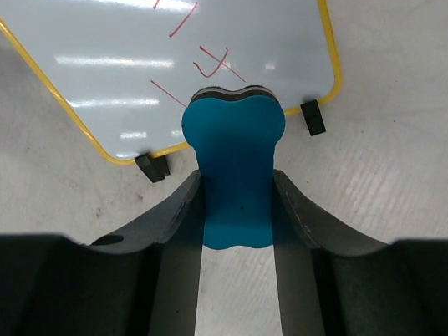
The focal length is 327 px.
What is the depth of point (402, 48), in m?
0.27
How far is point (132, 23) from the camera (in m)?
0.23
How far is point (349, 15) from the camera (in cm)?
28.0
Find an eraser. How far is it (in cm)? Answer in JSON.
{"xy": [233, 131], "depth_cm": 13.0}
